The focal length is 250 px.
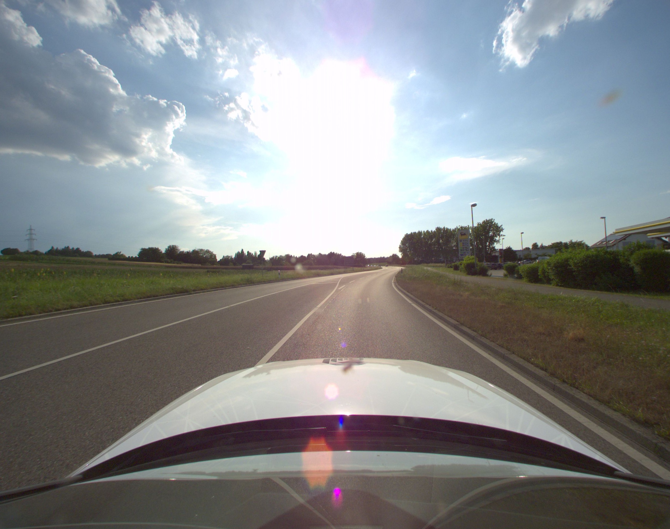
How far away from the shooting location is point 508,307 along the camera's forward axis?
7501 mm

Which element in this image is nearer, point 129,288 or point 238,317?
point 238,317

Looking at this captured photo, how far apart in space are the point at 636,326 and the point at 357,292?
34.1 feet

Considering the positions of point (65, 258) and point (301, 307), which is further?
point (65, 258)

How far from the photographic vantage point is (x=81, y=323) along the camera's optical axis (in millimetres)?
6716

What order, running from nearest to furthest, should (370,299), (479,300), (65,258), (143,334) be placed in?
1. (143,334)
2. (479,300)
3. (370,299)
4. (65,258)

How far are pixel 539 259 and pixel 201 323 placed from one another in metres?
20.9

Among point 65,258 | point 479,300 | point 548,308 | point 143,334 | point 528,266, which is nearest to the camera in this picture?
point 143,334

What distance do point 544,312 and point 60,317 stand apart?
13.1m

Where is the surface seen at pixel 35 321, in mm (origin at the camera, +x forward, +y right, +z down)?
(6827, -8295, 1576)

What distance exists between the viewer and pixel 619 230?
3607cm

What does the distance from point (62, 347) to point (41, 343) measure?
65cm

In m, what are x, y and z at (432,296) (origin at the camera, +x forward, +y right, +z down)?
(10.36, 3.82, 1.36)

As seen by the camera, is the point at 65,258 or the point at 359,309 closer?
the point at 359,309

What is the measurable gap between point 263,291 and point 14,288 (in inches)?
382

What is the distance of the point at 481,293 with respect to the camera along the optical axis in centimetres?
1044

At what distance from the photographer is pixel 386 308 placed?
8.96 metres

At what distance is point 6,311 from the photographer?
251 inches

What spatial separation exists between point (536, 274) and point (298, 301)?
1594 cm

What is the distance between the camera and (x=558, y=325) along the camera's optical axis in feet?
16.3

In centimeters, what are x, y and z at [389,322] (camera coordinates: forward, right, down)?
(662, 131, 155)

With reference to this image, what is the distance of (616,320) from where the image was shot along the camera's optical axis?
17.7 feet

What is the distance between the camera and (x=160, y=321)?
22.4 feet
